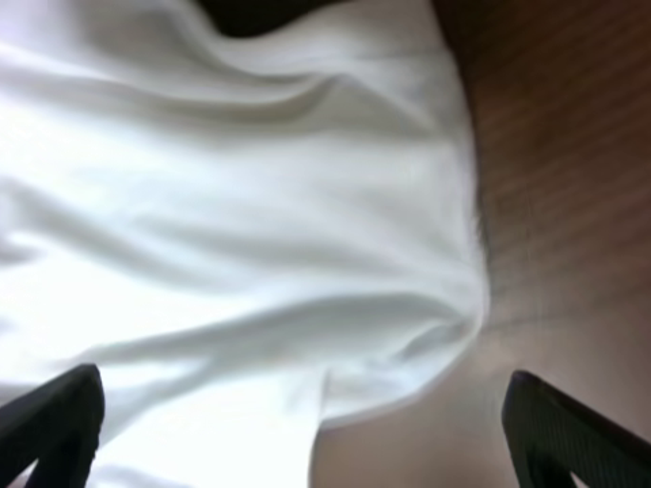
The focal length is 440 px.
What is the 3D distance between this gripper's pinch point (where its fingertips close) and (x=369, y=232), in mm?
73

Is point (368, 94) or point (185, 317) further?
point (185, 317)

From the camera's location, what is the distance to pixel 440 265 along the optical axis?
0.154 m

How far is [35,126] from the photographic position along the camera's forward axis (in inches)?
6.27

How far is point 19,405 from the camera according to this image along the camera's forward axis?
0.070 metres

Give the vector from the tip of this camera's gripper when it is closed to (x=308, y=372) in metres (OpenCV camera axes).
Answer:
(-0.002, 0.019, 0.089)

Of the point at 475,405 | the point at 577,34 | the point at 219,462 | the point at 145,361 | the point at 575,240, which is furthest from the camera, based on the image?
the point at 219,462

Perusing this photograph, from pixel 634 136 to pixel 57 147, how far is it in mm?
192

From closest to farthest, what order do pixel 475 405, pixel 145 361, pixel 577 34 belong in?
1. pixel 577 34
2. pixel 475 405
3. pixel 145 361

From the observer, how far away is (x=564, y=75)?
0.124 metres

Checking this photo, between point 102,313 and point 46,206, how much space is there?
5.2cm

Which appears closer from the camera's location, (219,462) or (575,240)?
(575,240)

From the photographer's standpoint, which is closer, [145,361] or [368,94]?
[368,94]

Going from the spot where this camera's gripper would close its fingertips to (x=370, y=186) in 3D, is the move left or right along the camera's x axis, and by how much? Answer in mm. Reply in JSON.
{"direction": "right", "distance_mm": 20}

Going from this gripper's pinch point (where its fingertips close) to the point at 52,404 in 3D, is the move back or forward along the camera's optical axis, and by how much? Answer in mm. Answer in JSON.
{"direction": "back", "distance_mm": 21}

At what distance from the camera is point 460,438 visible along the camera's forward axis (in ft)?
0.604

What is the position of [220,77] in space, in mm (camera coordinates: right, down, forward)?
(-34, -54, 141)

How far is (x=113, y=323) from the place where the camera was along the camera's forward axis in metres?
0.192

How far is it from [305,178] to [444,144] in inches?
1.80

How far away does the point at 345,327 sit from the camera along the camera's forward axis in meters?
0.172

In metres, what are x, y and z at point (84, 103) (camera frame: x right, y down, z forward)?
(-0.086, -0.050, 0.152)

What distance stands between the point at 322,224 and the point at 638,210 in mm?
97

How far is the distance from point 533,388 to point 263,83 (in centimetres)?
11.2

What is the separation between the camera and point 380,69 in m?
0.132

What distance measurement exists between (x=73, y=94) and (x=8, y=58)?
2.6 cm

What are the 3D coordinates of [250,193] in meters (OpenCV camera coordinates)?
(-0.027, -0.018, 0.155)

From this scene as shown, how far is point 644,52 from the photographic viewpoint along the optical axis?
119mm
